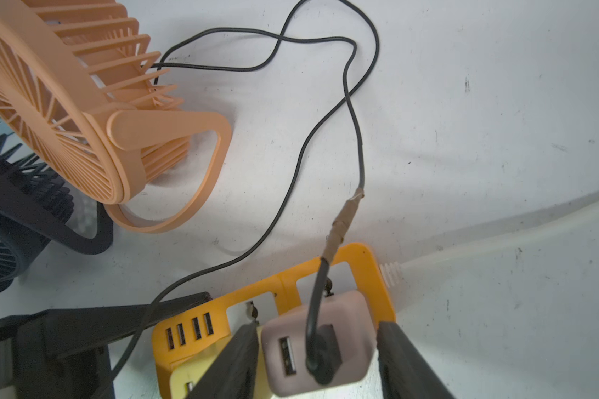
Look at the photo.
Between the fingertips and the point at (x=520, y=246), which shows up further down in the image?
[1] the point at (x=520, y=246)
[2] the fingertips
[2]
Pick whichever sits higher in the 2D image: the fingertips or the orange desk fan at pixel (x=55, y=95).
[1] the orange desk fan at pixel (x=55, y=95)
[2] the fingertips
[1]
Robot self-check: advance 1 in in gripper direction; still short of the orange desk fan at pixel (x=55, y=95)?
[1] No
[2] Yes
[2]
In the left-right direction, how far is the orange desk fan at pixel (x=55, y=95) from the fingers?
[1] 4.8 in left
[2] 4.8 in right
[1]
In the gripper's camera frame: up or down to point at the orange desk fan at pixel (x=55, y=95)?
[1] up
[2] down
[1]
